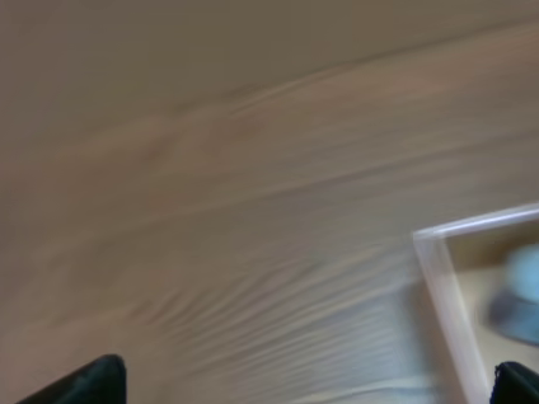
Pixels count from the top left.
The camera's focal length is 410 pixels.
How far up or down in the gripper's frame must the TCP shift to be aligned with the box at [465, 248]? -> 7.9 centimeters down
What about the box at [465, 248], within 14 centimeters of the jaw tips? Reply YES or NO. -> NO
